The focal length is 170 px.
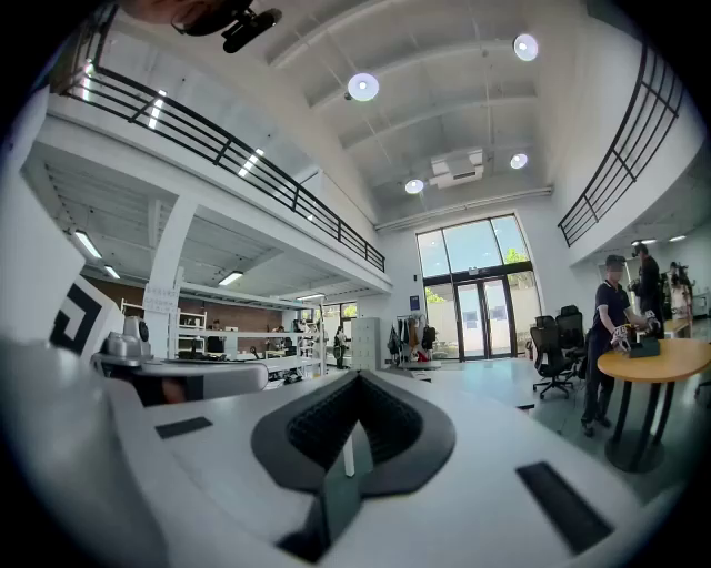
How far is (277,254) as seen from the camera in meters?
2.61

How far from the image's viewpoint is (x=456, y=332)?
15.194ft

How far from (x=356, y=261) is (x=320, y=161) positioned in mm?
2719

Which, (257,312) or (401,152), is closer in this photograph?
(401,152)

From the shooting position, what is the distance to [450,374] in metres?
1.29

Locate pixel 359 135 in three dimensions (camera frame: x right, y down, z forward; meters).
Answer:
(0.018, -4.064, 3.637)

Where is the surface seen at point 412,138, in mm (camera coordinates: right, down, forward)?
(1500, -4089, 3618)

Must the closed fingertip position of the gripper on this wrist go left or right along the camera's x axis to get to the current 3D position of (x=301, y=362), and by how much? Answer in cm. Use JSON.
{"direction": "left", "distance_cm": 82.3}

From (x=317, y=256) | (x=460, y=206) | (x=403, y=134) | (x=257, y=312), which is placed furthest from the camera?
(x=257, y=312)

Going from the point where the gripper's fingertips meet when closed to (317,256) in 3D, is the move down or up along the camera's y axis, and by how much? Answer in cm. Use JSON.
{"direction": "up", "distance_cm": 51.9}

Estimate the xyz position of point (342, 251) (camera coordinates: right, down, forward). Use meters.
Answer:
(-0.318, -0.668, 3.253)

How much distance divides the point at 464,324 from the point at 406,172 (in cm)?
519.1

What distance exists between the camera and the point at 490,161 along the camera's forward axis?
3635 mm

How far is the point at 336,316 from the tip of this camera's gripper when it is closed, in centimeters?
681.1

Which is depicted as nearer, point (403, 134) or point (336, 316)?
point (403, 134)

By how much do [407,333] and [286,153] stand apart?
243.31 inches

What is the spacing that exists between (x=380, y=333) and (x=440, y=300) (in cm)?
227.0

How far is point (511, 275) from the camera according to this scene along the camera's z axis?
156.67 inches

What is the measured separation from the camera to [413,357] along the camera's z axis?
443.1cm

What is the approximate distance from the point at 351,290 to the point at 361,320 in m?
1.23

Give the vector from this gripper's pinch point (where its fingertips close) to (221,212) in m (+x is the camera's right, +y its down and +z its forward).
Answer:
(-1.520, -0.862, 1.353)

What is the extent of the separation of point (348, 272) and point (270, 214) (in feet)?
6.20

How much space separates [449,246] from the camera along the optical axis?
5.17 m

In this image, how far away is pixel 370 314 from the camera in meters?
5.82

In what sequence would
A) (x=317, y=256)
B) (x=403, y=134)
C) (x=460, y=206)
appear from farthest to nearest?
(x=460, y=206) → (x=403, y=134) → (x=317, y=256)

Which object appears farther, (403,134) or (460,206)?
(460,206)

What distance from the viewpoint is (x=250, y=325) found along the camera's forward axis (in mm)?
6033
